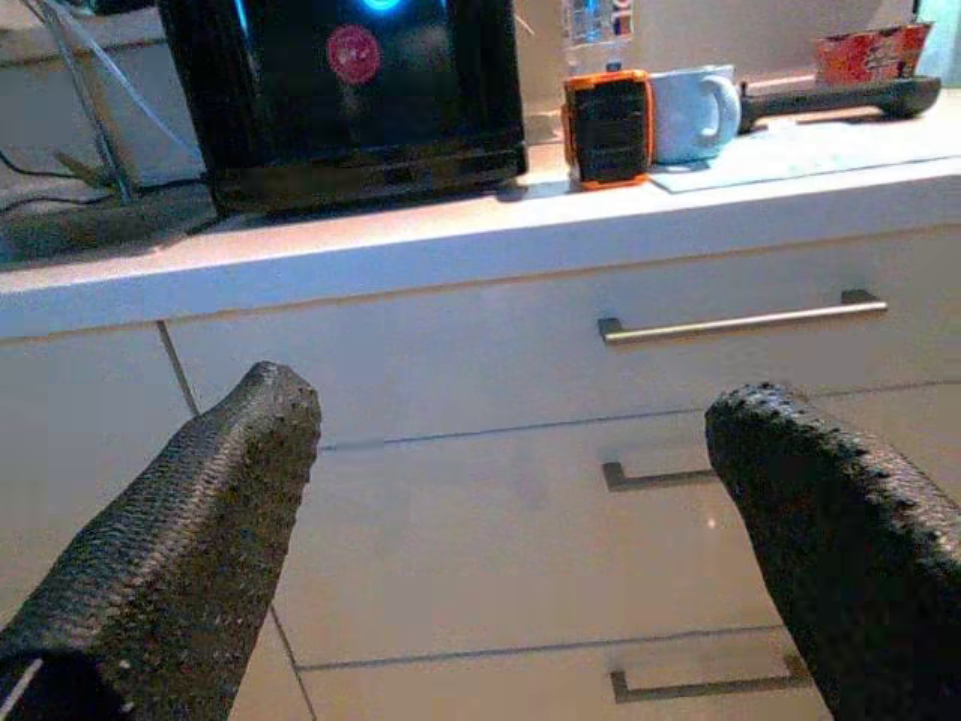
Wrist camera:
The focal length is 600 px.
1. How far into the scene is the pale blue mug, counting from the camera in m? Reply in plain English.
It's roughly 0.482 metres from the lens.
2. Ignore everything else; how wide is the pale blue mug in m? Reply in plain English.
0.066 metres wide.
